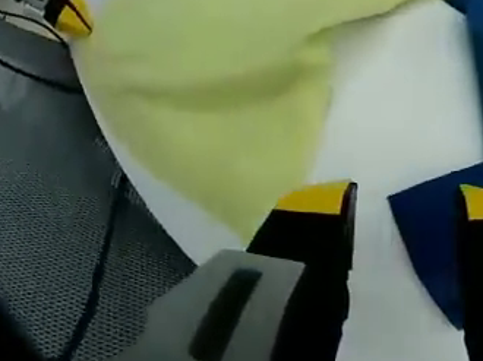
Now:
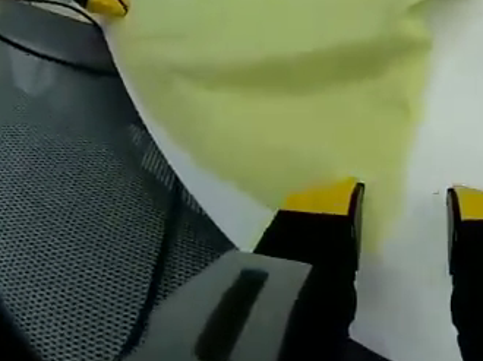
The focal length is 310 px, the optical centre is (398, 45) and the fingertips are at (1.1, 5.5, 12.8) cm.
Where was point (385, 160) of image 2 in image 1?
[290, 173]
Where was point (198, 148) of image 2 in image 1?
[150, 160]
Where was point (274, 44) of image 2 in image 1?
[208, 67]
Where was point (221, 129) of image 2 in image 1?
[168, 143]
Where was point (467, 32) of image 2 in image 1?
[367, 58]
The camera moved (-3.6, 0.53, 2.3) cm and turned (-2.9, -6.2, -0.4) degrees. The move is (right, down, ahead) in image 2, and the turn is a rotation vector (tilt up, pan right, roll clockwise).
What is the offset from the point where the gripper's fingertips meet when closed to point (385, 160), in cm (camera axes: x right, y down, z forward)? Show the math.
Same point in image 1: (290, 173)
Lens distortion: too large to triangulate
Depth: about 13.9 cm
Right of the camera: about -0.6 cm
Down from the camera: about 5.4 cm
Offset = (right, down, depth) - fingertips = (-0.6, 5.4, 13.9) - (1.1, 5.5, 12.8) = (-1.7, -0.1, 1.1) cm
Would the fingertips close on that exact spot? maybe
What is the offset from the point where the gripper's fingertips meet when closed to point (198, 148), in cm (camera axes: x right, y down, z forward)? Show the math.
Same point in image 1: (150, 160)
Lens distortion: too large to triangulate
Depth: about 15.0 cm
Right of the camera: about -12.0 cm
Down from the camera: about 6.2 cm
Offset = (right, down, depth) - fingertips = (-12.0, 6.2, 15.0) - (1.1, 5.5, 12.8) = (-13.1, 0.7, 2.2) cm
Would the fingertips close on that exact spot? no
